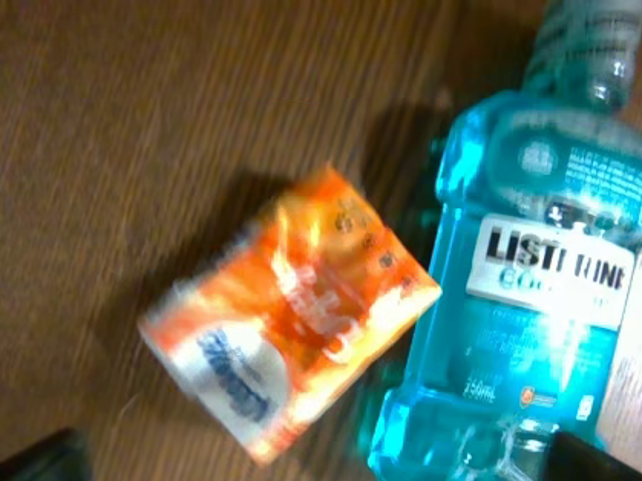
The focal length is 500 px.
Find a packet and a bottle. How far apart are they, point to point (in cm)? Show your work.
Packet: pixel (267, 331), depth ≈ 14.6 cm
Bottle: pixel (553, 181), depth ≈ 14.7 cm
Offset across the image ≈ 9.6 cm
Depth offset = 14.7 − 14.6 = 0.1 cm
Distance = √(offset across the image² + depth offset²) = √(9.6² + 0.1²) = 9.6 cm
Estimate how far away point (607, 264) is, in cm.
15.4
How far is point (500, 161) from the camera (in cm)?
14.9
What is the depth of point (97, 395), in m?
0.160
